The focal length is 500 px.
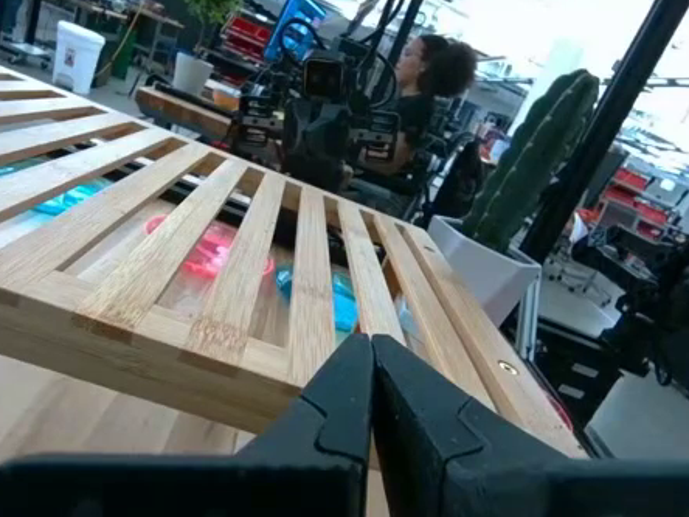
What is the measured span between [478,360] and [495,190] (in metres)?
0.456

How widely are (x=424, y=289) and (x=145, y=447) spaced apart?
0.200m

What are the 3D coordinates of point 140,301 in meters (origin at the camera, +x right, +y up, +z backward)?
(-0.058, -0.012, -0.140)

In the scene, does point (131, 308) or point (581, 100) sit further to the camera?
point (581, 100)

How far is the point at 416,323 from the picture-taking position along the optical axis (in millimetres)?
216

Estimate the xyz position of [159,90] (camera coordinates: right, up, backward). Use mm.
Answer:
(-661, 596, -1774)

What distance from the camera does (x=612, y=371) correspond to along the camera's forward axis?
0.948 meters

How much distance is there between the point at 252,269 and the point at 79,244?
5.9 centimetres

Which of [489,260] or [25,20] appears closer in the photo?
[489,260]

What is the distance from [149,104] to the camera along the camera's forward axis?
65.98 inches

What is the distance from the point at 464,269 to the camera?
60.4cm

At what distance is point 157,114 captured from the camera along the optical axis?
1688mm

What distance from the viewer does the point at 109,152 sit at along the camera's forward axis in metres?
0.238

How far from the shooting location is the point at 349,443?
61 millimetres

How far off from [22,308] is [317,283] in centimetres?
10.4

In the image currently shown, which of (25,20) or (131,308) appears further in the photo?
(25,20)

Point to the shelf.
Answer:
[140,219]

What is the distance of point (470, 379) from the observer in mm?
188
